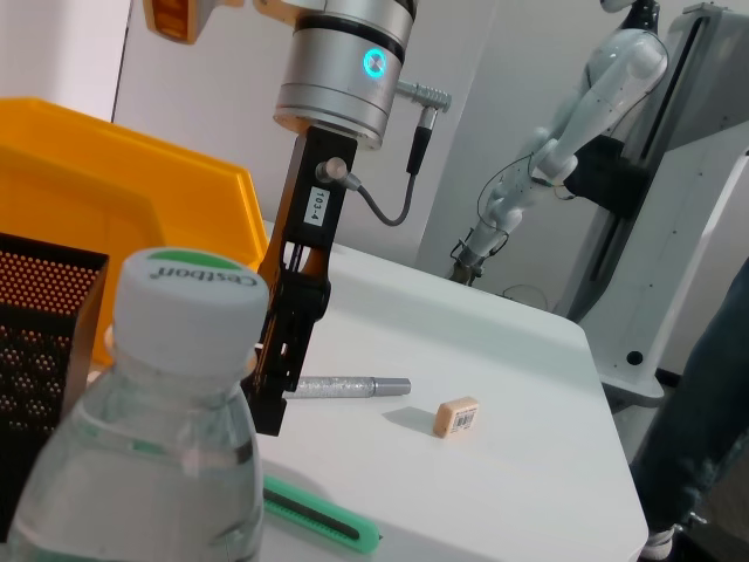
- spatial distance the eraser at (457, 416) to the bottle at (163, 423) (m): 0.346
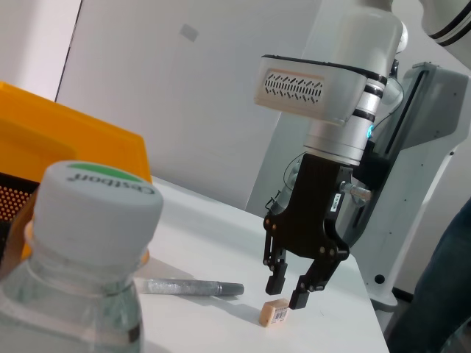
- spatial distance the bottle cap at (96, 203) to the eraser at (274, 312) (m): 0.358
